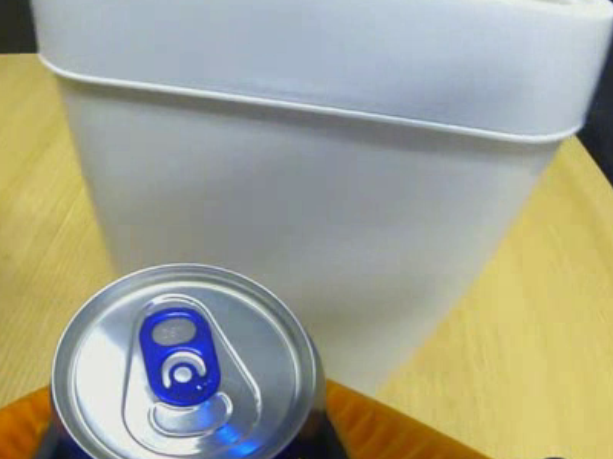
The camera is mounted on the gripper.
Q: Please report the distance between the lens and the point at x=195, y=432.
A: approximately 10.8 centimetres
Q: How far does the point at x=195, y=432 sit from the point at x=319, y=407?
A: approximately 3.2 centimetres
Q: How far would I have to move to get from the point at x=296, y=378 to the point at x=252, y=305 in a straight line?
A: approximately 2.5 centimetres
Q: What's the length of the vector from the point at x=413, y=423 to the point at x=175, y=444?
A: approximately 6.0 centimetres
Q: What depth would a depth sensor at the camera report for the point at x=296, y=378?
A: approximately 12.2 centimetres
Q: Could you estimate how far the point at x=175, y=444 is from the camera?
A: approximately 10.6 centimetres
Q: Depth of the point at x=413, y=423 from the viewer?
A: approximately 12.1 centimetres
